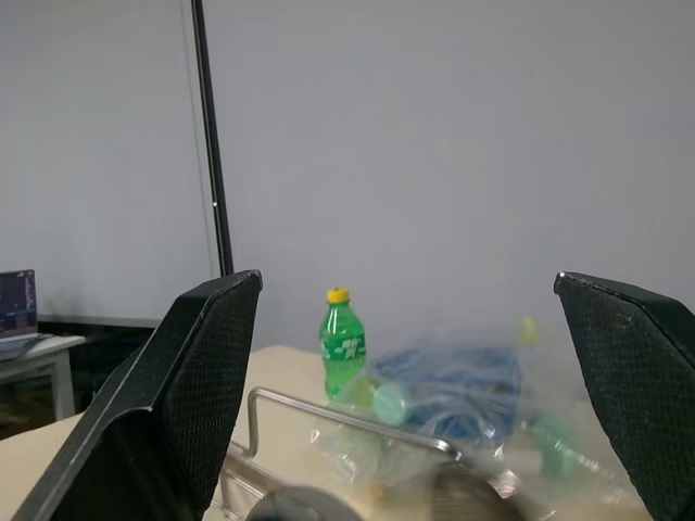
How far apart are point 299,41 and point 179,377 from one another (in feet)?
3.025

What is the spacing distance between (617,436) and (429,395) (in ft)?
0.993

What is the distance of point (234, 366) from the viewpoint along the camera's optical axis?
0.082 m

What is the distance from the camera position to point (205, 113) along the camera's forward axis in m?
1.002

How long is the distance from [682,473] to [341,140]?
0.834 metres

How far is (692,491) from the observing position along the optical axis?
0.206 feet

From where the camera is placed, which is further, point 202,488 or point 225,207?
point 225,207

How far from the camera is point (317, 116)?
2.843 ft

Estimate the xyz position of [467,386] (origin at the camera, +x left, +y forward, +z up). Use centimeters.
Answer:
(-10.9, 37.1, -11.0)

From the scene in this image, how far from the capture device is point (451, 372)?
1.304 feet

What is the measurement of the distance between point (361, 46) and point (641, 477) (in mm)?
858

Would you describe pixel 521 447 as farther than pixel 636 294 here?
Yes

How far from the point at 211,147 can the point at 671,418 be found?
41.76 inches

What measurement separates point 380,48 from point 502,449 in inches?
28.43

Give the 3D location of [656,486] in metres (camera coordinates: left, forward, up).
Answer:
(-0.052, 0.070, -0.037)

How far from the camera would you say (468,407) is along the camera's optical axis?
13.57 inches

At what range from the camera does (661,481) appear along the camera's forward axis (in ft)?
0.225

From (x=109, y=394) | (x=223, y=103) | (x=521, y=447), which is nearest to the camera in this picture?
(x=109, y=394)

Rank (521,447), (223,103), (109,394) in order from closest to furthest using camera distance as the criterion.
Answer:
(109,394), (521,447), (223,103)

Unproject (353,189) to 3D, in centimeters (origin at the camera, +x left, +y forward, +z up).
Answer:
(-2.2, 85.6, 14.5)

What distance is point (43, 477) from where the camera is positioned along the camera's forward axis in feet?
0.173

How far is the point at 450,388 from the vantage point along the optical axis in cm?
37.3

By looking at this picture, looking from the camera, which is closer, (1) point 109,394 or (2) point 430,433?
(1) point 109,394
